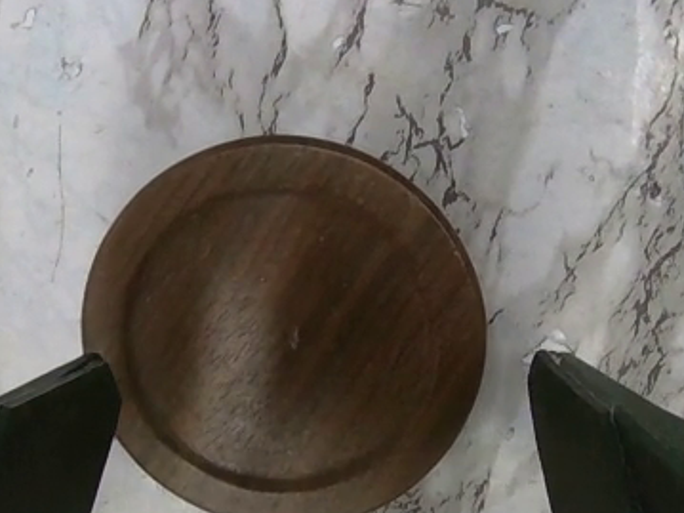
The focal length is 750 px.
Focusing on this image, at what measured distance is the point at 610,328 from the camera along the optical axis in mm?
169

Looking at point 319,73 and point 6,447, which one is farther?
point 319,73

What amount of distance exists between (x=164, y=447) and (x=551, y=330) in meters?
0.093

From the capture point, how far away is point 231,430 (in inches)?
6.70

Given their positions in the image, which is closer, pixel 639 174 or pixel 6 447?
pixel 6 447

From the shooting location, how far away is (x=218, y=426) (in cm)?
17.0

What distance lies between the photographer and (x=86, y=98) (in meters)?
0.165

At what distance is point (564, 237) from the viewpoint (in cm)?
16.6

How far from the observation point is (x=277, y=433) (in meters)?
0.170

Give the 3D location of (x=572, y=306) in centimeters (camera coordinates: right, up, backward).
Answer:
(5.2, -1.1, -16.8)

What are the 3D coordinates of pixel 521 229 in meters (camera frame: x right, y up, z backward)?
(0.040, 0.006, -0.166)

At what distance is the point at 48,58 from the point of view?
0.164 metres

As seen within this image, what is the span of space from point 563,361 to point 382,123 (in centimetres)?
6.4

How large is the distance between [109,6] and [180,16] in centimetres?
1.5

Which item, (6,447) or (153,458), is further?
(153,458)

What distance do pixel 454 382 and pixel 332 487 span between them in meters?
0.038

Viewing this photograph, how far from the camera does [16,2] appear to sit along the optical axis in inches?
6.40

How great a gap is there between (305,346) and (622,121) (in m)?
0.085

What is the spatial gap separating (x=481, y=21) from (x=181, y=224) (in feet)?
0.253

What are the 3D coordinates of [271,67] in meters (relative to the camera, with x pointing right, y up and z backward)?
(-0.015, 0.041, -0.163)

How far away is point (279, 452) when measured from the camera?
17.1cm
